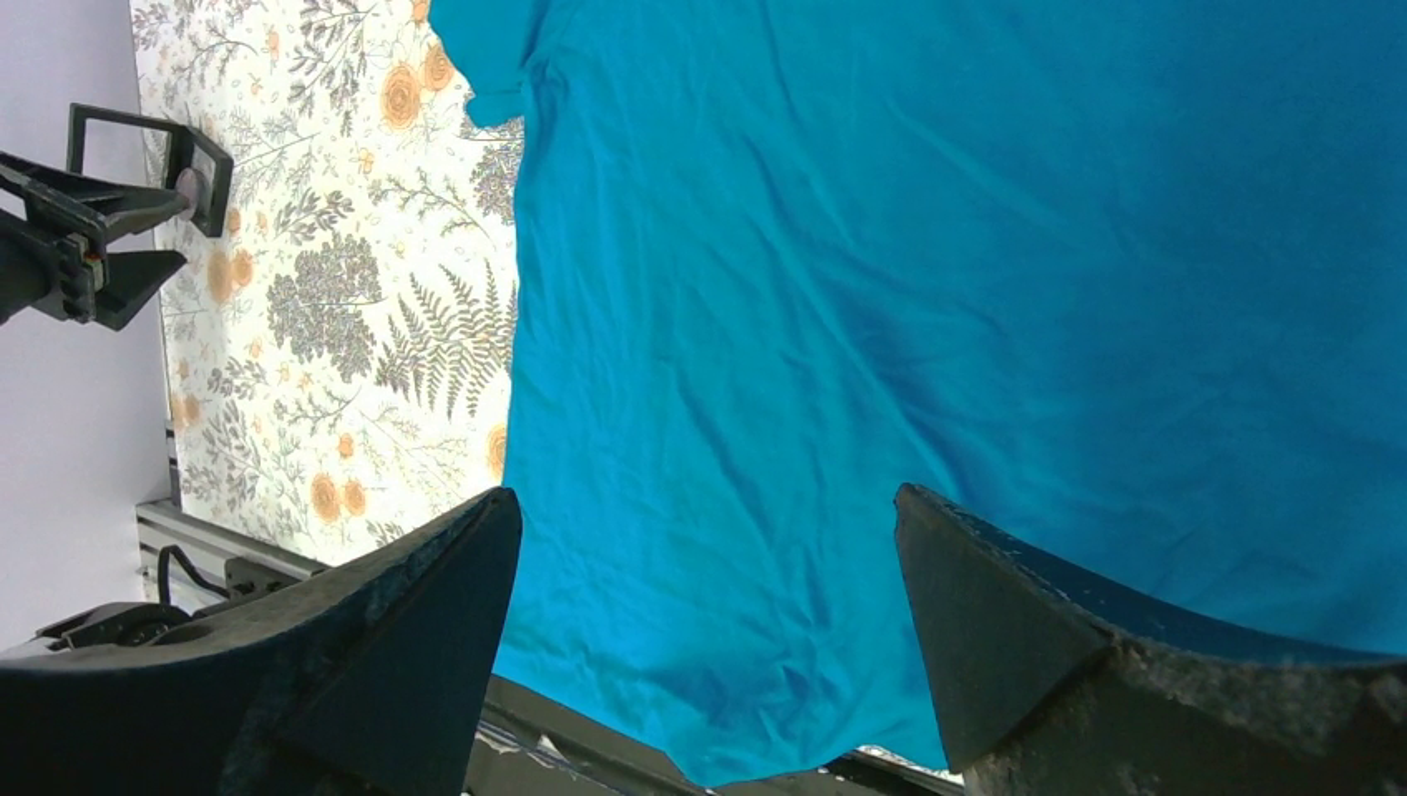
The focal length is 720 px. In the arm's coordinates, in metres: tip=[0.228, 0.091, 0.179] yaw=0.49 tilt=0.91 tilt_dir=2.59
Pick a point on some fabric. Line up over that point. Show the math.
Fabric: at (964, 247)
Spot straight below the gripper: (937, 406)
Gap right in the image ~ 0.009 m
Gap up in the image ~ 0.063 m
Image right, in the arm's axes = (cos(yaw), sin(yaw)) = (cos(0.49), sin(0.49)) = (0.882, 0.471)
Image up, in the arm's axes = (-sin(yaw), cos(yaw)) = (-0.471, 0.882)
Move = gap right * image right + gap up * image up = 0.009 * (0.882, 0.471) + 0.063 * (-0.471, 0.882) = (-0.022, 0.060) m
New position = tip + move = (0.228, 0.091) + (-0.022, 0.060) = (0.206, 0.151) m
Distance to move = sqrt((-0.022)**2 + 0.060**2) = 0.064 m
Lined up before moving (within 0.02 m)? 0.064 >= 0.02, so no
